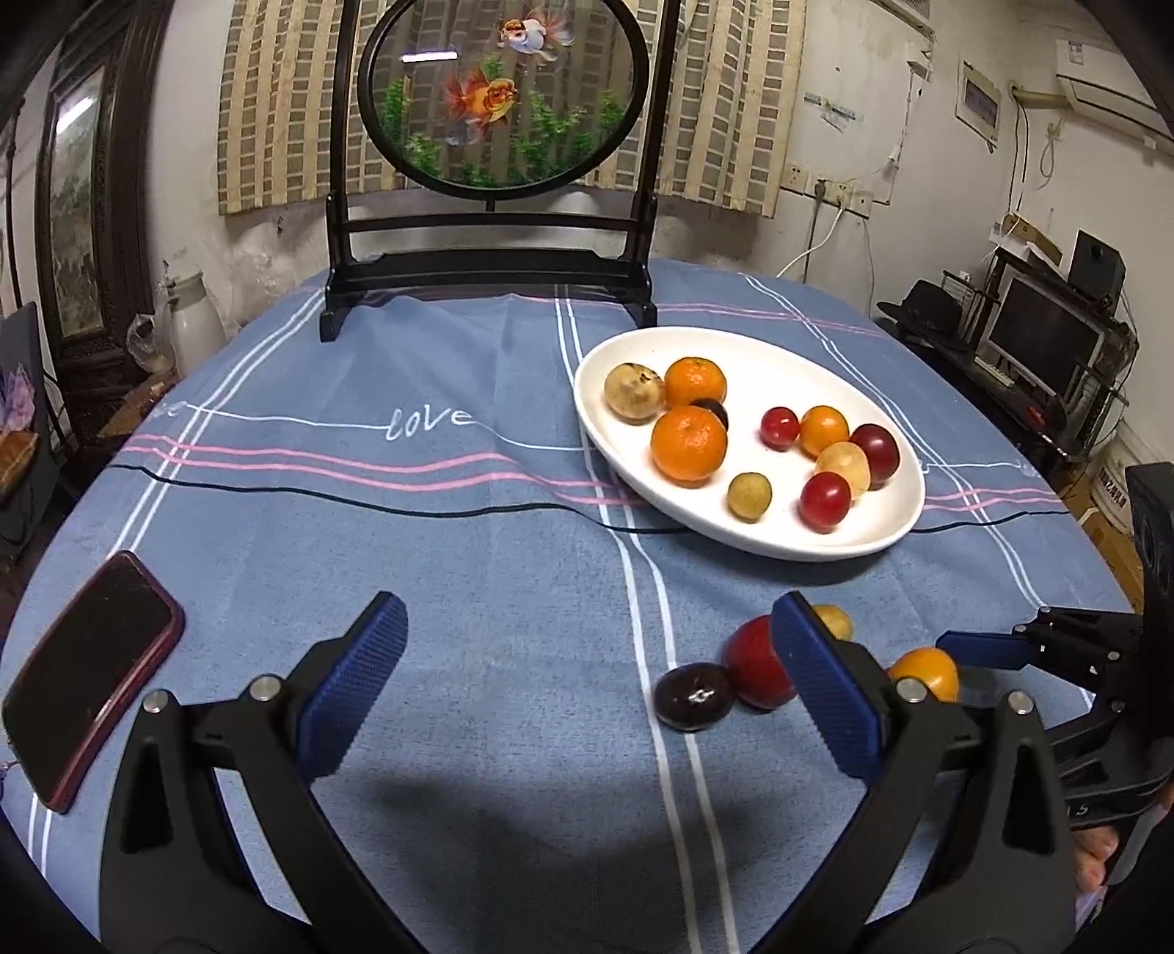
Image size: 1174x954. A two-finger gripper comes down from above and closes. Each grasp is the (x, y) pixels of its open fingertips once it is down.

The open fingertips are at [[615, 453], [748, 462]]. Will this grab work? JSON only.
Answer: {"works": true}

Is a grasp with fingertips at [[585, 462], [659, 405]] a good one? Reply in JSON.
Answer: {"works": false, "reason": "misses"}

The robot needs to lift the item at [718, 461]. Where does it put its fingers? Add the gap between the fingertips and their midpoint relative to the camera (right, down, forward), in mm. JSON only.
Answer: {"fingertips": [[630, 454], [737, 467]], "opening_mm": 66, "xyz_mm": [58, -3, 262]}

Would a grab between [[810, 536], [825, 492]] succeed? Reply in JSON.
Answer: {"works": true}

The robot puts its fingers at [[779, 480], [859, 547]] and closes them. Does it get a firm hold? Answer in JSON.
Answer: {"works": true}

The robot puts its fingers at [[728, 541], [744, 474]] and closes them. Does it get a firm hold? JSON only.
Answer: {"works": true}

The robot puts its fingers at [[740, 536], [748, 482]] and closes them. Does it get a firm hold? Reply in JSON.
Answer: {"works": true}

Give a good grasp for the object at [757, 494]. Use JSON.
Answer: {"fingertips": [[706, 511], [778, 498]]}

